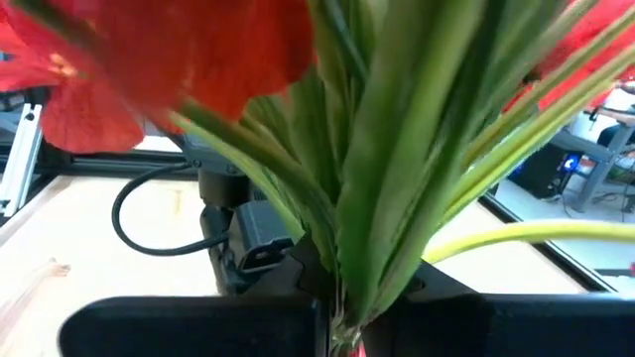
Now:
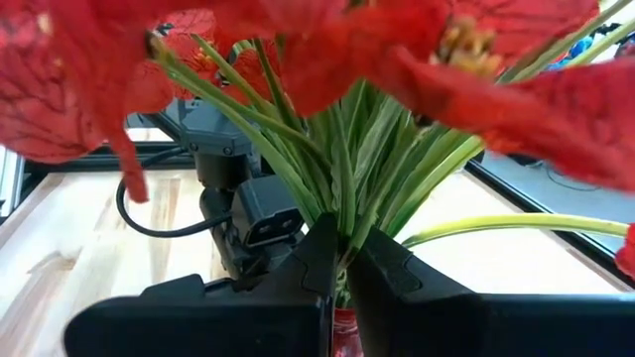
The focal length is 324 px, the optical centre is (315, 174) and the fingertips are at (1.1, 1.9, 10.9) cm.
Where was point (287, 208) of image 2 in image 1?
[284, 236]
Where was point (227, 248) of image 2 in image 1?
[222, 270]
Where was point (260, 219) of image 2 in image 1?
[256, 246]
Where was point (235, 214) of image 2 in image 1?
[232, 236]
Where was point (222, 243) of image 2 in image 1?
[218, 264]
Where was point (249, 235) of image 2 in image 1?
[244, 261]
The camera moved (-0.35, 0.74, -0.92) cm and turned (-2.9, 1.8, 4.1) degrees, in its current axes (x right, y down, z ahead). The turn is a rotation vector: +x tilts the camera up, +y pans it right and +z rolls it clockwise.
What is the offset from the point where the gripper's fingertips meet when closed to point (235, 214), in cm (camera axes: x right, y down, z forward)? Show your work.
Same point in image 1: (232, 236)
Lens distortion: small
Corrected for the turn = (232, 236) rotated by (2.9, -1.8, -4.1) degrees = (226, 226)
Disparity in y = 226 - 214 = 12 px
Pixels from centre = 226 - 174 = 52 px
Depth = (focal length * move down - pixels from centre * move ahead) / disparity = (324 * 0.74 - 52 * (-0.92)) / 12 = (239.76 - (-47.84)) / 12 = 287.6 / 12 = 24.0 cm
Right of the camera = (x - centre x) * depth / focal length = (235 - 315) * 24.0 / 324 = -5.9 cm
Down from the camera = (y - centre y) * depth / focal length = (214 - 174) * 24.0 / 324 = 3.0 cm
From the fingertips = (right, down, depth) - fingertips = (-5.9, 3.0, 24.0) - (1.1, 1.9, 10.9) = (-7.0, 1.1, 13.1) cm
Between the fingers? no
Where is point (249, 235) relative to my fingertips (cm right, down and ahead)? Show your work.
Same point in image 1: (244, 261)
Lens distortion: small
Corrected for the turn = (244, 261) rotated by (2.9, -1.8, -4.1) degrees = (240, 249)
Disparity in y = 249 - 235 = 14 px
Pixels from centre = 249 - 174 = 75 px
Depth = (focal length * move down - pixels from centre * move ahead) / disparity = (324 * 0.74 - 75 * (-0.92)) / 14 = (239.76 - (-69)) / 14 = 308.76 / 14 = 22.1 cm
Right of the camera = (x - centre x) * depth / focal length = (249 - 315) * 22.1 / 324 = -4.5 cm
Down from the camera = (y - centre y) * depth / focal length = (235 - 174) * 22.1 / 324 = 4.2 cm
From the fingertips = (right, down, depth) - fingertips = (-4.5, 4.2, 22.1) - (1.1, 1.9, 10.9) = (-5.6, 2.3, 11.2) cm
Between the fingers? no
